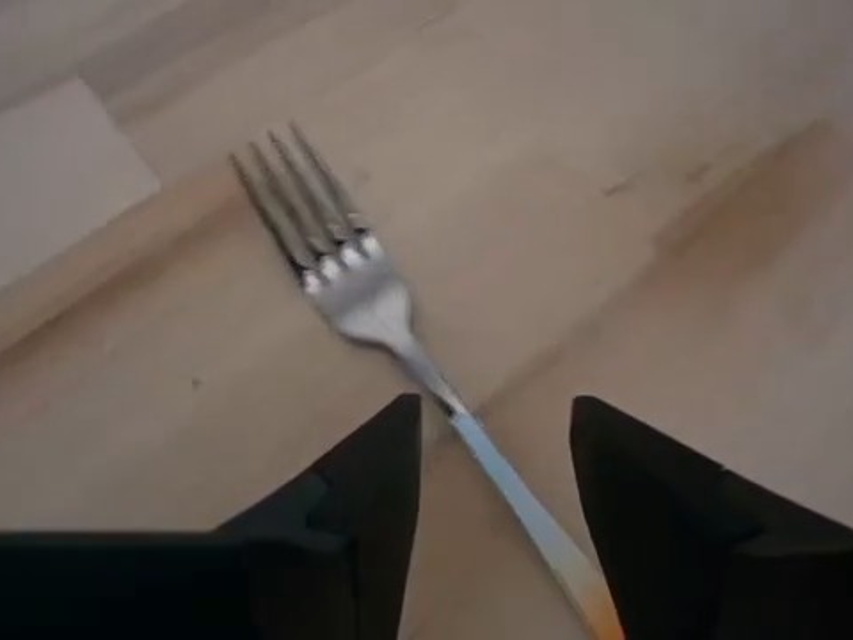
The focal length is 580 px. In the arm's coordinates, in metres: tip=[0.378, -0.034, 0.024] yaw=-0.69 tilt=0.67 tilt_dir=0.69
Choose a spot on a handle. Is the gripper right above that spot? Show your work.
Handle: pixel (576, 571)
Spot straight below the gripper: (473, 444)
Gap right in the picture: about 0.024 m
Gap up in the picture: about -0.029 m
Picture right, in the arm's axes = (cos(yaw), sin(yaw)) = (cos(-0.69), sin(-0.69)) = (0.771, -0.637)
Picture up, in the arm's axes = (-sin(yaw), cos(yaw)) = (0.637, 0.771)
Move = gap right * picture right + gap up * picture up = 0.024 * (0.771, -0.637) + (-0.029) * (0.637, 0.771) = (0.000, -0.038) m
New position = tip + move = (0.378, -0.034) + (0.000, -0.038) = (0.378, -0.072) m
Length of the move = sqrt(0.000^2 + (-0.038)^2) = 0.038 m
Lined up (within 0.02 m)? 0.038 >= 0.02, so no
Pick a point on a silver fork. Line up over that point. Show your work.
Silver fork: pixel (331, 249)
Spot straight below the gripper: (473, 444)
Gap right in the picture: about -0.037 m
Gap up in the picture: about 0.050 m
Picture right, in the arm's axes = (cos(yaw), sin(yaw)) = (cos(-0.69), sin(-0.69)) = (0.771, -0.637)
Picture up, in the arm's axes = (-sin(yaw), cos(yaw)) = (0.637, 0.771)
Move = gap right * picture right + gap up * picture up = -0.037 * (0.771, -0.637) + 0.050 * (0.637, 0.771) = (0.003, 0.062) m
New position = tip + move = (0.378, -0.034) + (0.003, 0.062) = (0.381, 0.028) m
Length of the move = sqrt(0.003^2 + 0.062^2) = 0.062 m
Already lined up (within 0.02 m)? 0.062 >= 0.02, so no
